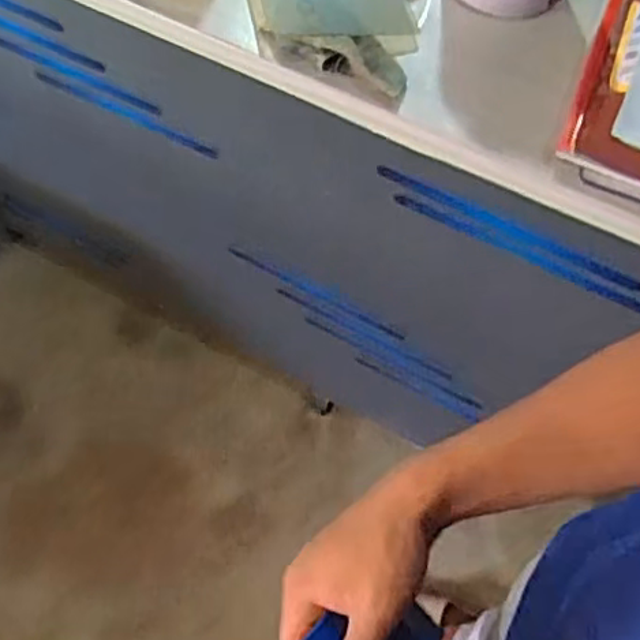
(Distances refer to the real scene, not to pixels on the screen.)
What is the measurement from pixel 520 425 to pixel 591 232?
33.0 cm

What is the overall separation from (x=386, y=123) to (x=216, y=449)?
0.86m

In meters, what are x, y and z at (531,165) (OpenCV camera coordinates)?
(0.194, -0.144, 0.720)

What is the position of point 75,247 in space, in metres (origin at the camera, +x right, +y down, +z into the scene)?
(-0.444, -0.132, 1.357)

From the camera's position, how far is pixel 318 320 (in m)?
1.16

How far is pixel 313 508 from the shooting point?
145.7 cm

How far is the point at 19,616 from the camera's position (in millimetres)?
1279

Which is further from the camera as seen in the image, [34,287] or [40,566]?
[34,287]

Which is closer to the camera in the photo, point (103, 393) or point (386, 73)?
point (386, 73)

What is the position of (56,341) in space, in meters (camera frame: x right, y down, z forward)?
(-0.527, 0.042, 1.509)

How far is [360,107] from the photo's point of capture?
2.381 feet

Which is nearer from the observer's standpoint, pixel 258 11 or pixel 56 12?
pixel 258 11

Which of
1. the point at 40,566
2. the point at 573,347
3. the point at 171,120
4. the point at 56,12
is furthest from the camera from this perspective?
the point at 40,566

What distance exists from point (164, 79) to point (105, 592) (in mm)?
895

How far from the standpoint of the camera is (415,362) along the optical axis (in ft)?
3.91

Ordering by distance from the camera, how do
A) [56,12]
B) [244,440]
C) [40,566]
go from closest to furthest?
[56,12]
[40,566]
[244,440]

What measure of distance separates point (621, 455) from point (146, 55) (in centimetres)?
62.3

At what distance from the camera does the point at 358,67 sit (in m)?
0.73

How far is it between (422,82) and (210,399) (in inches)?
33.18

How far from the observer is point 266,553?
4.622ft

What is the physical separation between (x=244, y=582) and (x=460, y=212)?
33.42 inches

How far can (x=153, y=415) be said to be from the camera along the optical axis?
4.637 feet

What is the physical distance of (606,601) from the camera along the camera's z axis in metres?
0.51
